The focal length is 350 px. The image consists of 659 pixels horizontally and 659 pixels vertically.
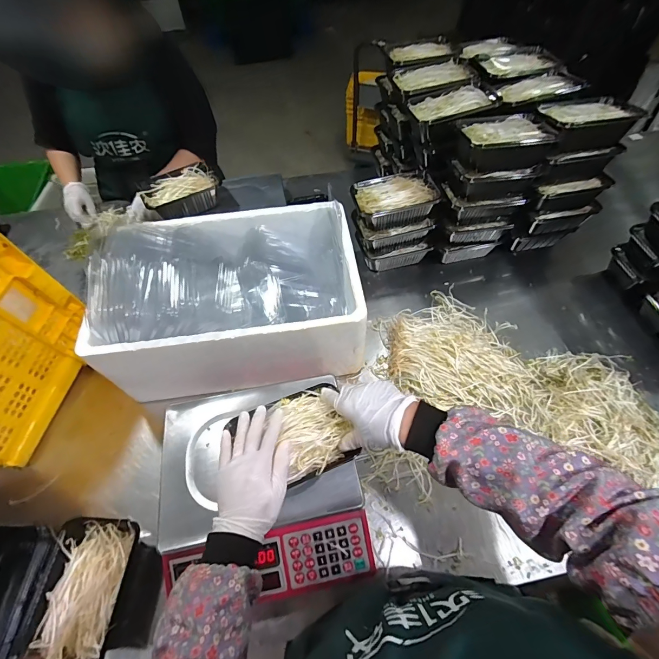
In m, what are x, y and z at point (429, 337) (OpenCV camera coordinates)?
(0.206, 0.017, 0.717)

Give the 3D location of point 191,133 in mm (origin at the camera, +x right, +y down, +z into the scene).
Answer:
(-399, -566, 1007)

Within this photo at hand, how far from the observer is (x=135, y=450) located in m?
0.65

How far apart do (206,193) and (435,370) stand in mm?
670

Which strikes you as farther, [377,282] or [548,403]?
[377,282]

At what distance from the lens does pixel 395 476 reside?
618 millimetres

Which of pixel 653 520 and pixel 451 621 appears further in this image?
pixel 451 621

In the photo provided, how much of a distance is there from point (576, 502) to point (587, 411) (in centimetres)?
40.9

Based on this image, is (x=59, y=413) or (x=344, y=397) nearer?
(x=344, y=397)

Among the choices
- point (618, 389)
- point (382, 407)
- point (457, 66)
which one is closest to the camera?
point (382, 407)

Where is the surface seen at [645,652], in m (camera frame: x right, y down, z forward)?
(0.210, 0.216, 0.231)

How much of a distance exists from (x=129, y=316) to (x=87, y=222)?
0.69 meters

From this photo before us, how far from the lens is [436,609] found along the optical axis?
0.33 meters

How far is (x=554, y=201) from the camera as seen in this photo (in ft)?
2.57

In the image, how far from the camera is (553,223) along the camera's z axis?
0.84 metres

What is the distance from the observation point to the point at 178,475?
0.52 meters

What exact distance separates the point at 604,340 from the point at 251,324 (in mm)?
773

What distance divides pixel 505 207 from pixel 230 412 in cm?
72.0

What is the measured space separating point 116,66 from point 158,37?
0.422 ft

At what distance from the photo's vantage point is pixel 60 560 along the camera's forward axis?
0.51m

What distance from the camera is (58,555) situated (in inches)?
20.03

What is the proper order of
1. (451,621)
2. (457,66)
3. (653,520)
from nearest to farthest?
(653,520) → (451,621) → (457,66)

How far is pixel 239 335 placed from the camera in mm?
557
